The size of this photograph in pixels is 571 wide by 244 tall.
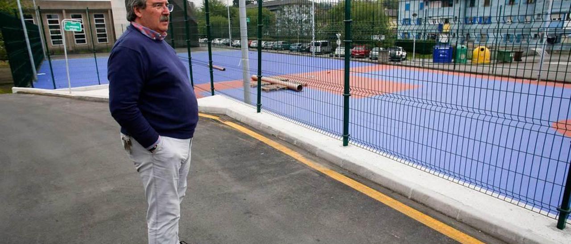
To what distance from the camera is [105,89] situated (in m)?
12.9

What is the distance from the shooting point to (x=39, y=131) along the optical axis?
7.24 metres

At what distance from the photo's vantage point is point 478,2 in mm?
3664

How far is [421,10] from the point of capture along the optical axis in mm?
4215

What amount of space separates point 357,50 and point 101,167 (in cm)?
389

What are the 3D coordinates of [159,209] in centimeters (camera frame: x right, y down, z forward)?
(-87, 60, 256)

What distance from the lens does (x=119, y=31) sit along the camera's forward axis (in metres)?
15.9

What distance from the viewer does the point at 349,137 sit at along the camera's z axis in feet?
19.8

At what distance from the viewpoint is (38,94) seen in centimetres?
1223

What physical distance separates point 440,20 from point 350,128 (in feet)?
12.2

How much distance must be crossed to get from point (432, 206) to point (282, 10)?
4.53m

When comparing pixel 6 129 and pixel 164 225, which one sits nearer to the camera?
pixel 164 225

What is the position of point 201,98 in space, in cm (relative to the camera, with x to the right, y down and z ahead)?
(-215, -61, 955)

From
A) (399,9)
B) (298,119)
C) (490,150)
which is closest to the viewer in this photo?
(399,9)

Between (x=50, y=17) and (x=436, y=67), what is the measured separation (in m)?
42.0

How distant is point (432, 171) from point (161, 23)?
363 cm

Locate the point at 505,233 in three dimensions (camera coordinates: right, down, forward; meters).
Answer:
(1.93, 0.98, 3.27)

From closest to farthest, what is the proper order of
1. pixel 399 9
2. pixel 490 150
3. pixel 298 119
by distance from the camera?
1. pixel 399 9
2. pixel 490 150
3. pixel 298 119

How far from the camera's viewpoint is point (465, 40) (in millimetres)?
3832

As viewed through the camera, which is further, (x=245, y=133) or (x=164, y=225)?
(x=245, y=133)

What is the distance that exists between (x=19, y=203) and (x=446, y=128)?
719 cm

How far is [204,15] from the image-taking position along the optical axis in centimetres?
914

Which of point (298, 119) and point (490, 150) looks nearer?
point (490, 150)
